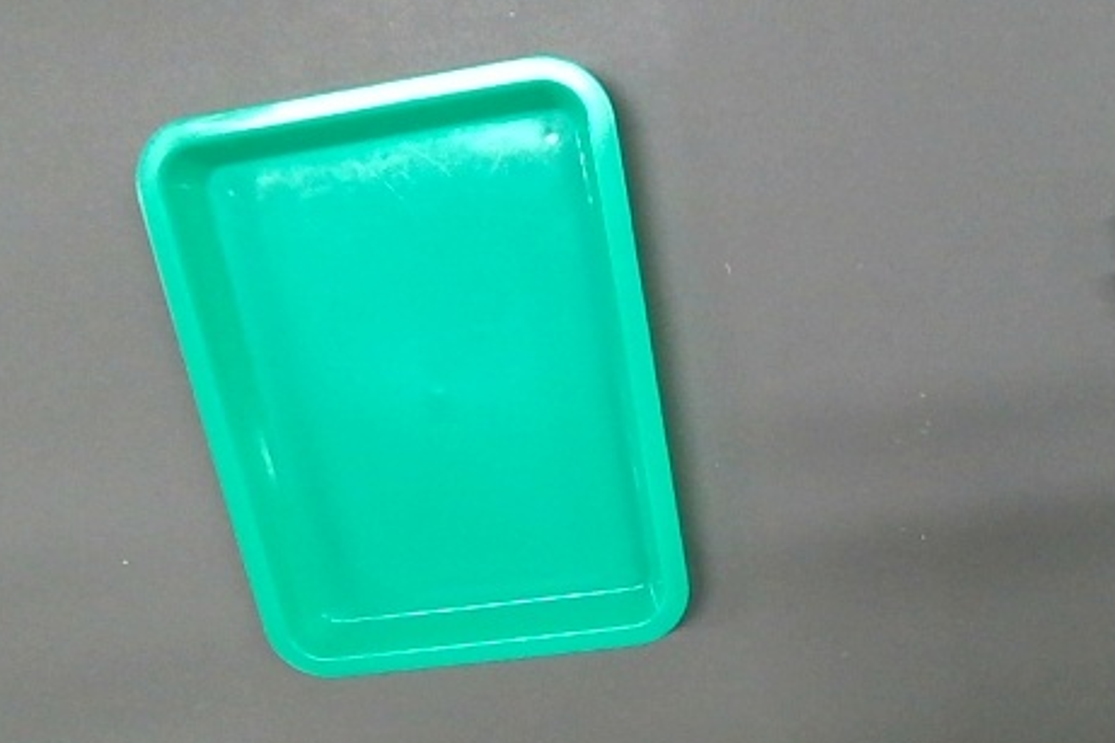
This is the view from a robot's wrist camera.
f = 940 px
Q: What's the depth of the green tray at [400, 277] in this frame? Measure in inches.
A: 21.2 inches.
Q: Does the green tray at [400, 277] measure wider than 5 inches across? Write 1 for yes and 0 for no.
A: 1
